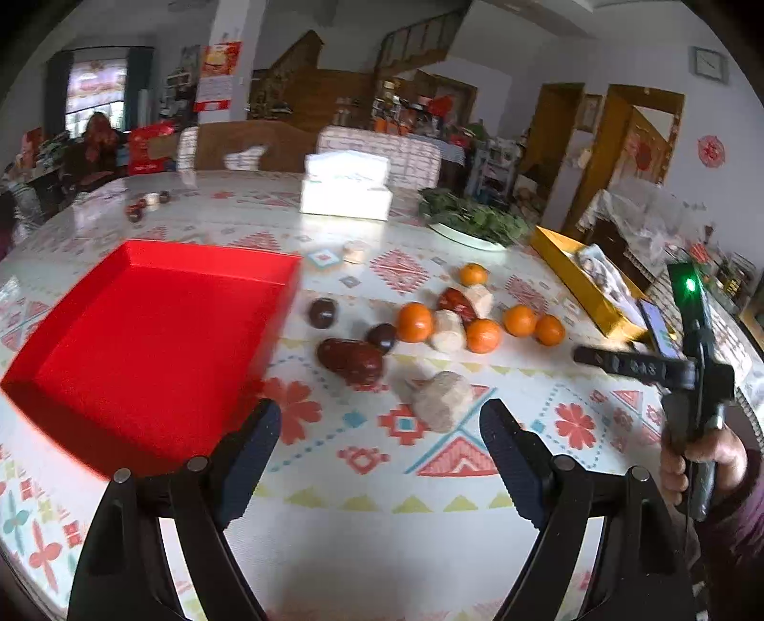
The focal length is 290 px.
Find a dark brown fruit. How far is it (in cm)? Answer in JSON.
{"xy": [322, 313], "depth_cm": 22.7}
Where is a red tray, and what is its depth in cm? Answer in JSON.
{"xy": [149, 361], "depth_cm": 17.0}
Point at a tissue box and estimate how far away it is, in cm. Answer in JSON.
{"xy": [348, 199], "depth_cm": 41.8}
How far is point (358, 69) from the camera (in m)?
2.868
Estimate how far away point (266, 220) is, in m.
0.388
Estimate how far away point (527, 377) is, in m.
0.242
